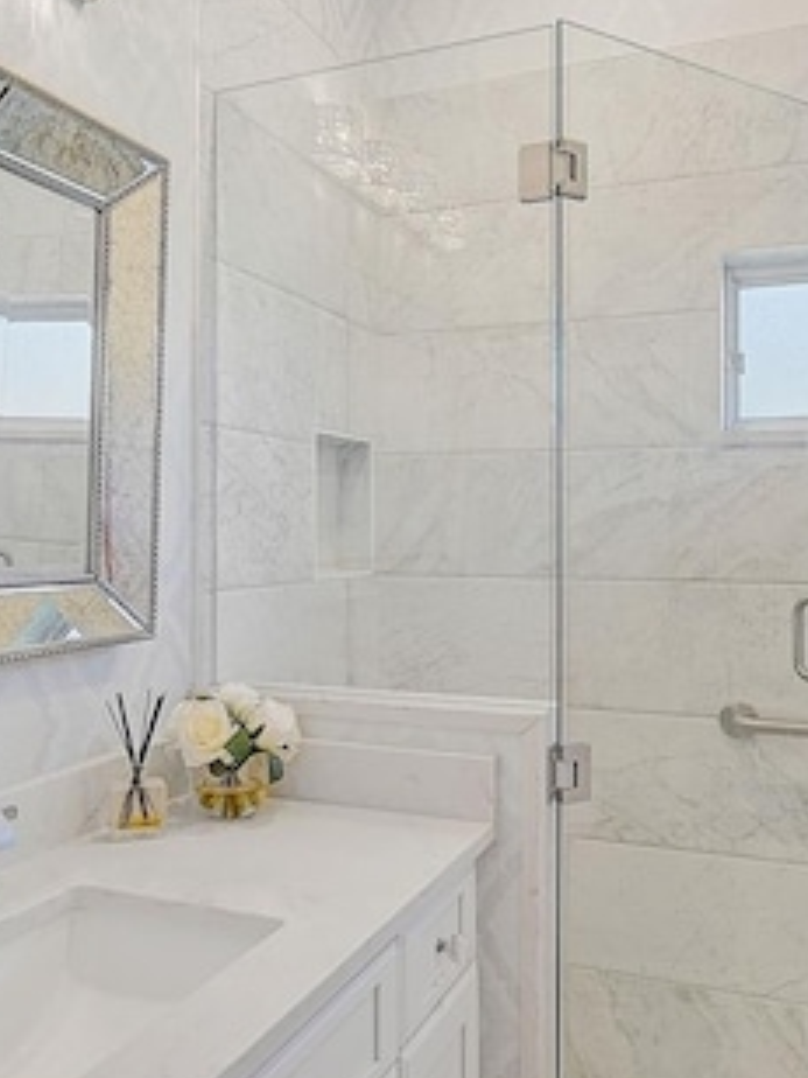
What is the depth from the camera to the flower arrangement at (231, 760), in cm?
168.8
